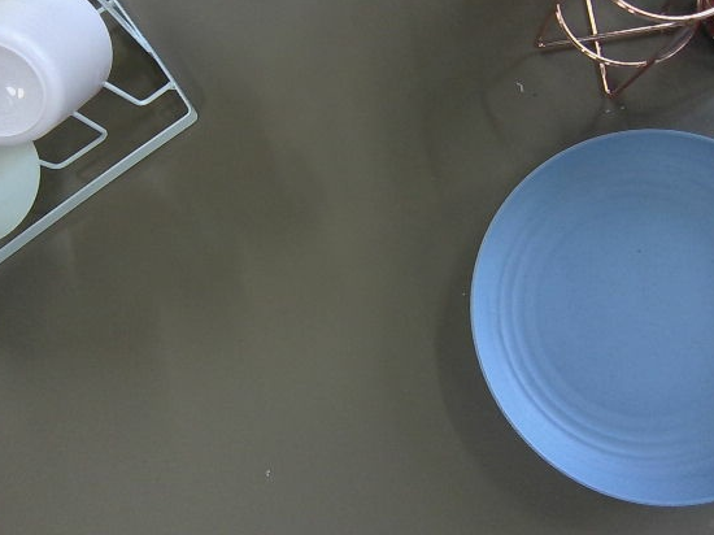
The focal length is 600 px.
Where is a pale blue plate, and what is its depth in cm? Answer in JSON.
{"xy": [622, 294], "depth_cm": 39.6}
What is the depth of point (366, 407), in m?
0.398
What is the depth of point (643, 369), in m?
0.389
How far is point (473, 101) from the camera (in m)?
0.421
